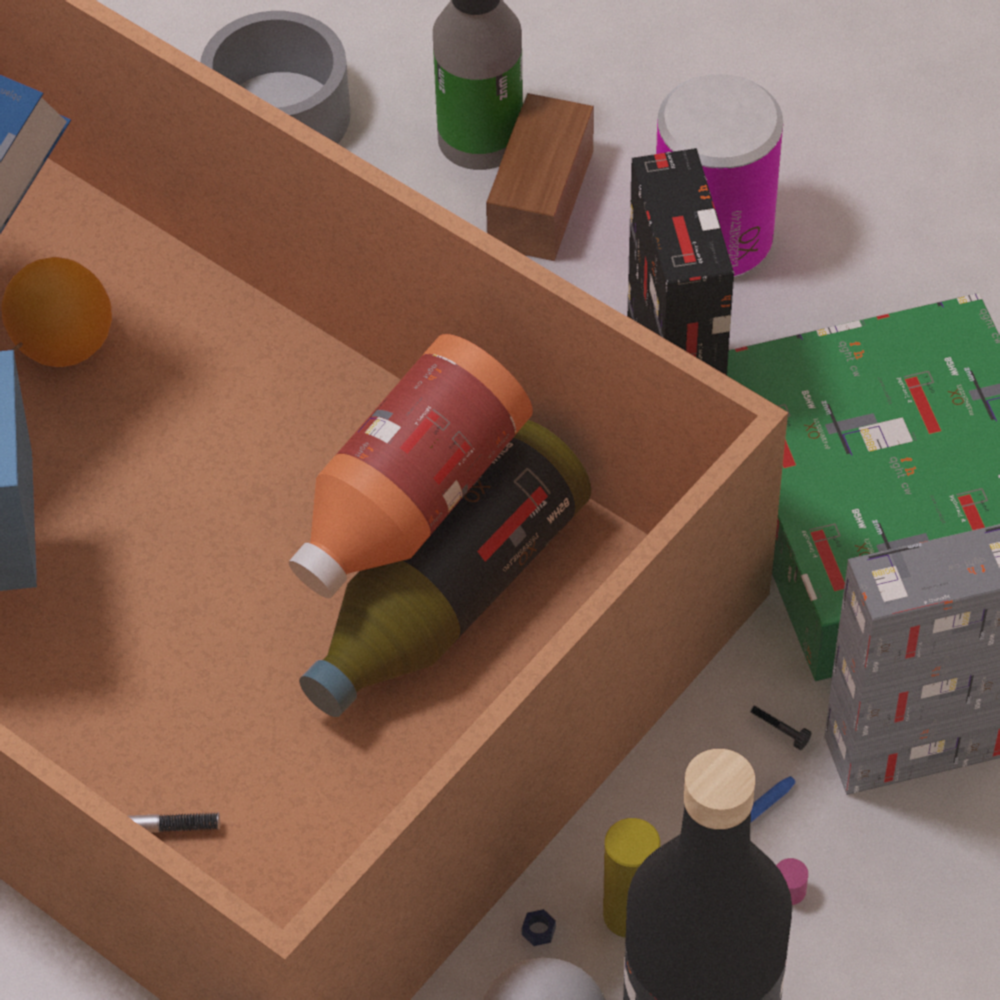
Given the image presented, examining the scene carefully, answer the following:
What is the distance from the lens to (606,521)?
1.739 metres

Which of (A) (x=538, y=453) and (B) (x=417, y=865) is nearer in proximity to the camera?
(B) (x=417, y=865)

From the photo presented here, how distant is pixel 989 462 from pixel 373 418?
1.143ft

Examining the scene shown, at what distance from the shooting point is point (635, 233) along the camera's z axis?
170.2cm

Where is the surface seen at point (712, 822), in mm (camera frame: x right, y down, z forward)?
(91, 138, 1296)

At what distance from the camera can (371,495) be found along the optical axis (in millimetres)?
1600

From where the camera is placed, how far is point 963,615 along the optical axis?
1.513 metres

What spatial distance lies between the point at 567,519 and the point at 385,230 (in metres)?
0.192

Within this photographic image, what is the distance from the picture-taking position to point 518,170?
184.3 centimetres

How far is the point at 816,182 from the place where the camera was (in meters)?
1.891

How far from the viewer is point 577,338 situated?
5.374 feet

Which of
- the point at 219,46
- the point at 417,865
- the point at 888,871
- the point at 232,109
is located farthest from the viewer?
the point at 219,46

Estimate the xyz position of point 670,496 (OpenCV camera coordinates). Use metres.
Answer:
(0.095, -0.002, 1.687)

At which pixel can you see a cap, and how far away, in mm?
[795,878], 1584 mm

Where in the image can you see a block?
(541, 175)

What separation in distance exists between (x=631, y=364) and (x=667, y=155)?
13.1cm

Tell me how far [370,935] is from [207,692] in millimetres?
251

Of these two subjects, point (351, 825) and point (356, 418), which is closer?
point (351, 825)

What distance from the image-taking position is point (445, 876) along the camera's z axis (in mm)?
1514
